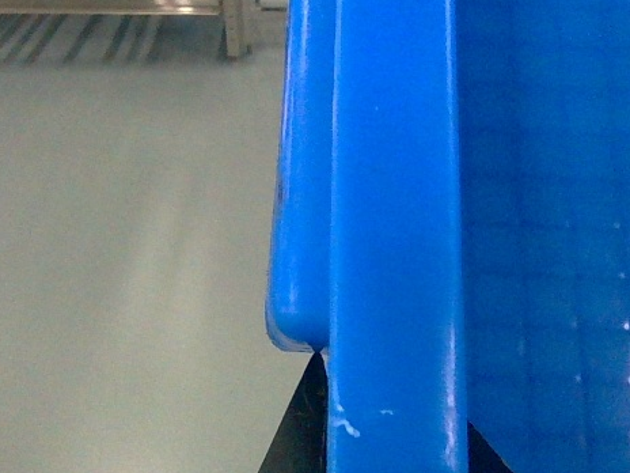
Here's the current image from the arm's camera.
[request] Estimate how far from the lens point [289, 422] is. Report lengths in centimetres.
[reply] 6.6 cm.
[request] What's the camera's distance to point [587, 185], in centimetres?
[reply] 23.9 cm.
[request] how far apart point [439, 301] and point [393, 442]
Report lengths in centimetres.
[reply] 1.7 cm.
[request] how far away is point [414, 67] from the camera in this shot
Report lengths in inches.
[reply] 2.7 in.
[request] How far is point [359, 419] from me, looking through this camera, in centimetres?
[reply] 6.0 cm.
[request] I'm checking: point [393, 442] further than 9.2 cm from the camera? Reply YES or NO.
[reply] NO.
